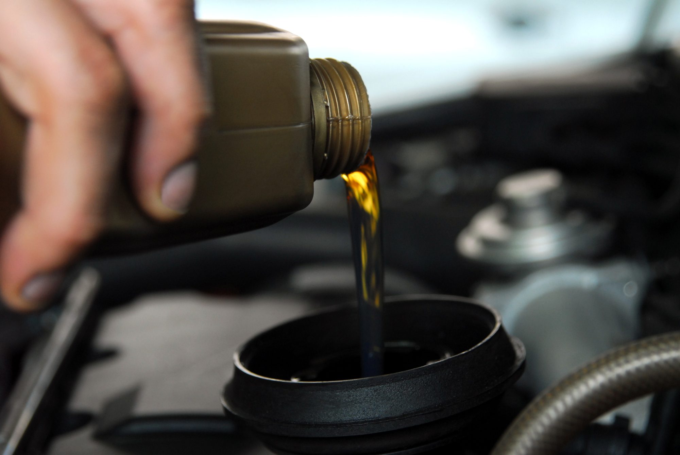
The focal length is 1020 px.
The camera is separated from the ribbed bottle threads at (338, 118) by 33.2 centimeters.
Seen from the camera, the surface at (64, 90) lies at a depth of 26.2 centimeters.
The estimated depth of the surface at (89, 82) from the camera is 26.5 centimeters.
